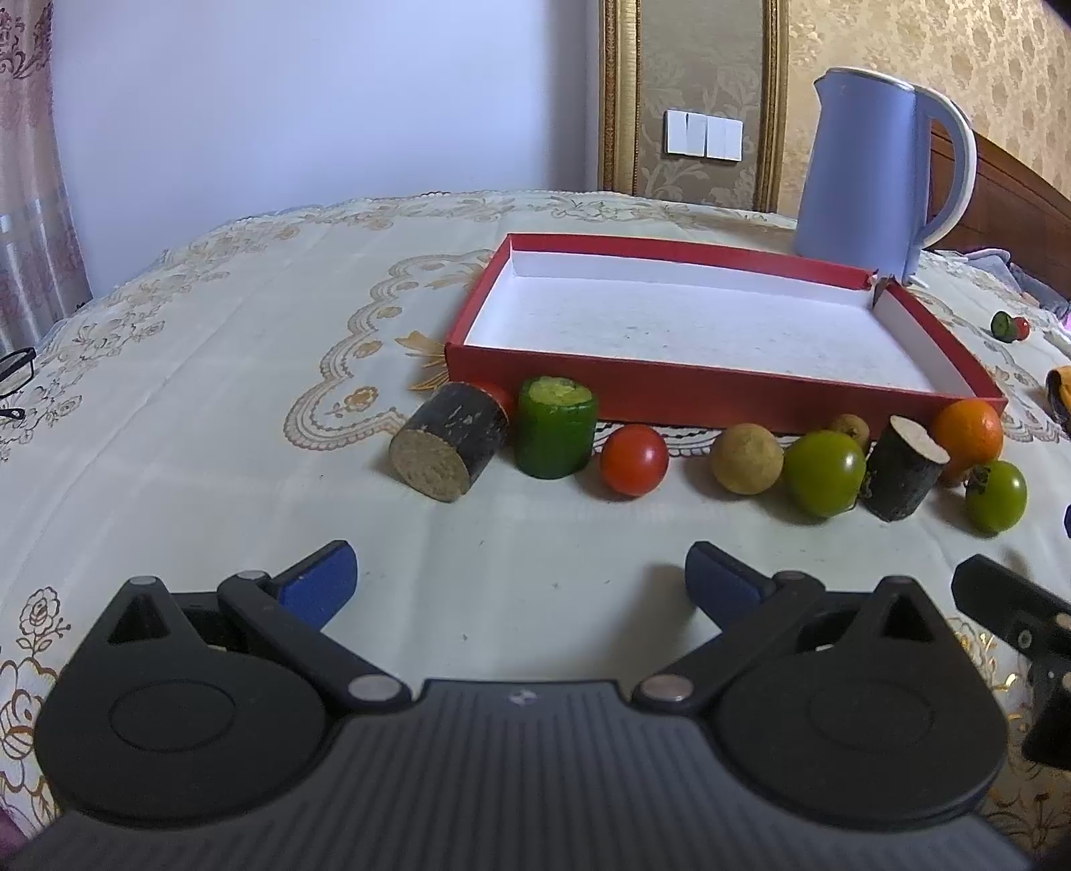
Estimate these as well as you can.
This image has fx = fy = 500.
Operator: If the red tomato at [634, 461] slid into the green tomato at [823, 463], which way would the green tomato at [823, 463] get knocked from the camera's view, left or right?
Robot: Right
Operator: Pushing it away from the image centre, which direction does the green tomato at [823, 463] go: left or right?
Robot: Right
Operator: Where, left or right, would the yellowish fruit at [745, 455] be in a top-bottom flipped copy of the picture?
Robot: Right
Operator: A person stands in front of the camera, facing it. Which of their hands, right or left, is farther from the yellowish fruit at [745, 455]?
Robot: Right
